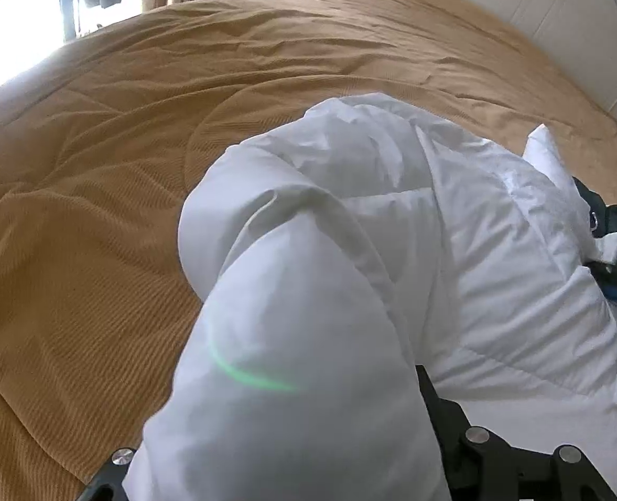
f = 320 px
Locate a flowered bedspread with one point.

not in this picture

Point to a tan bedspread, then give the depth in cm.

(90,200), 17.7 centimeters

please estimate depth for the spot at pixel (424,231)
(Unit: cm) Just the number.

14.2

